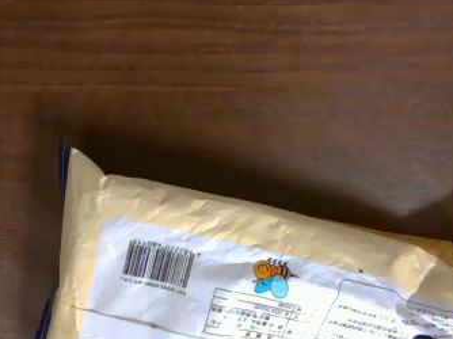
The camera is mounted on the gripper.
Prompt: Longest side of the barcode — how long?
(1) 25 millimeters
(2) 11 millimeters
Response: 1

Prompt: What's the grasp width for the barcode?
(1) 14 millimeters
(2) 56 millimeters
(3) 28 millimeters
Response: 1

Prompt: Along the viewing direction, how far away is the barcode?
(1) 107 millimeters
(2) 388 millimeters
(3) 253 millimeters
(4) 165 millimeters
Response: 4

